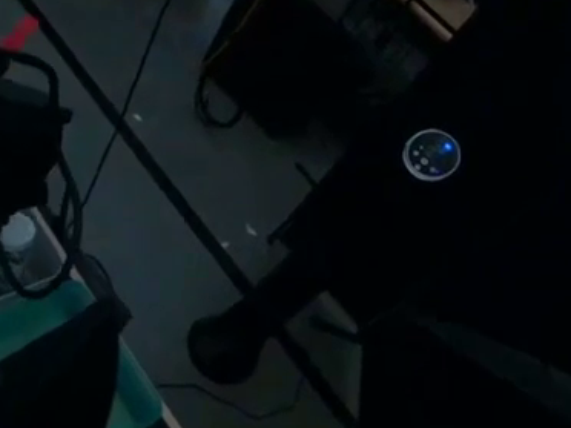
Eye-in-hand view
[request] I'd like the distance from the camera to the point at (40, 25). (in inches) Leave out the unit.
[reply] 88.3
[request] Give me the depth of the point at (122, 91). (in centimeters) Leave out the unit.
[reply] 226.4
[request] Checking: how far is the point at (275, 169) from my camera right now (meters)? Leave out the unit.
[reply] 2.529
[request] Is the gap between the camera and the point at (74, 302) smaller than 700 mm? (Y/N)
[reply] Y
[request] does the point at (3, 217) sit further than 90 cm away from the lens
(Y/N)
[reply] N
